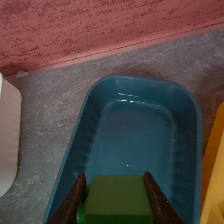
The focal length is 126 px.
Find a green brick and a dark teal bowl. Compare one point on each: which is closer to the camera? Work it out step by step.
Green brick: pixel (117, 195), depth ~ 7.7 cm
Dark teal bowl: pixel (195, 126), depth ~ 16.2 cm
Comparison: 7.7 < 16.2
Closer: green brick
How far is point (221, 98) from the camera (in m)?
0.227
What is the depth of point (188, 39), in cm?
28.6
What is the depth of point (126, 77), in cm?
20.0
